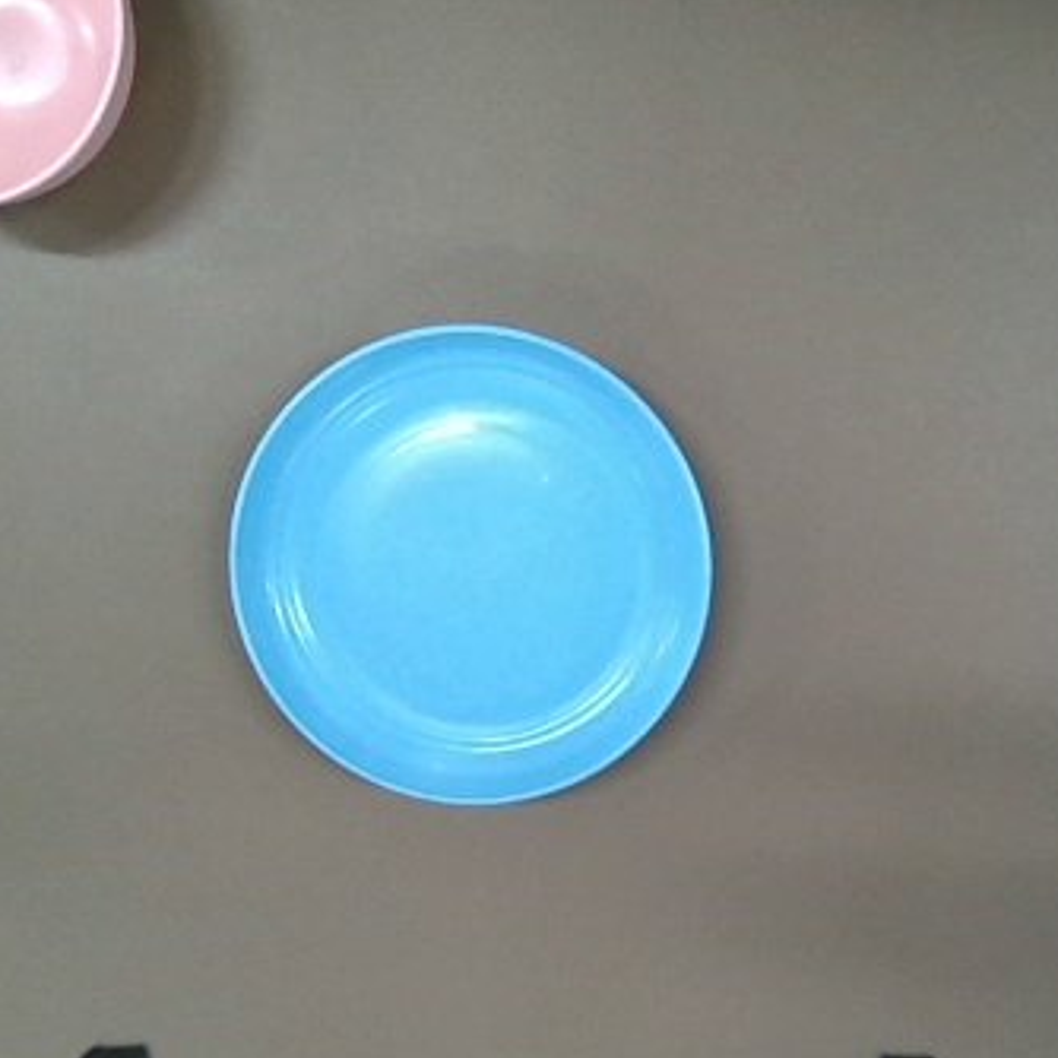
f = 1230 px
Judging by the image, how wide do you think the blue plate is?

20.0 cm.

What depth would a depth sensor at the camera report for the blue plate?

52.1 cm.

